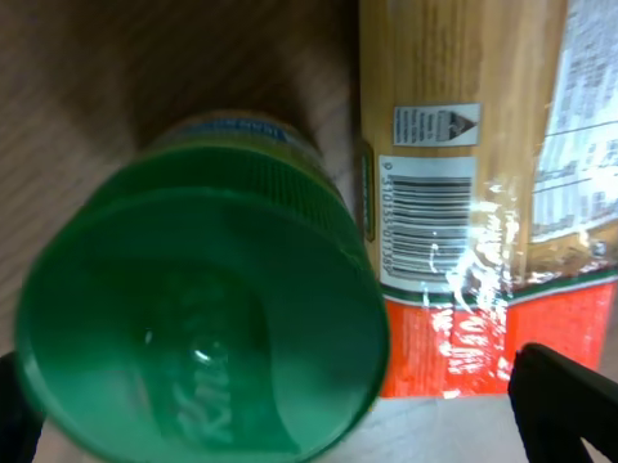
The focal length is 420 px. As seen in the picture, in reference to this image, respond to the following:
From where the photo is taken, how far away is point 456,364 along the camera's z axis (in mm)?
149

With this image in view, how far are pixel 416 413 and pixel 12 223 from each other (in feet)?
0.626

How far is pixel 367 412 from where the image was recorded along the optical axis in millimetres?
80

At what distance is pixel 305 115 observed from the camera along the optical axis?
5.48 inches

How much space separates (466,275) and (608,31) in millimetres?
73

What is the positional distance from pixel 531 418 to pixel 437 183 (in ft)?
0.207

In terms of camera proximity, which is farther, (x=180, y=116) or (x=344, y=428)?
(x=180, y=116)

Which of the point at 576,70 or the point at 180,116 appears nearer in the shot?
the point at 576,70

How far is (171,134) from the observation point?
0.380 feet

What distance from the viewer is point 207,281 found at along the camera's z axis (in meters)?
0.066

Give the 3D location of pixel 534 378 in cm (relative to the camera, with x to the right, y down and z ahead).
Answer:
(4.4, 2.9, 8.3)

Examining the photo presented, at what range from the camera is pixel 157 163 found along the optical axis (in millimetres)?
72

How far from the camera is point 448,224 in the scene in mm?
124

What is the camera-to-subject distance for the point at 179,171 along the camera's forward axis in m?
0.067

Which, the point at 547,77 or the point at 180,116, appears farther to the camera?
the point at 180,116

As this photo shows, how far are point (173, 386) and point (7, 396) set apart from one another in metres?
0.032

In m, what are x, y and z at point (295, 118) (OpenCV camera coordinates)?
(-0.005, -0.038, 0.139)

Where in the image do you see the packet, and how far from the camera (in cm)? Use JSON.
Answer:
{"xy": [496, 193], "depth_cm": 12.0}
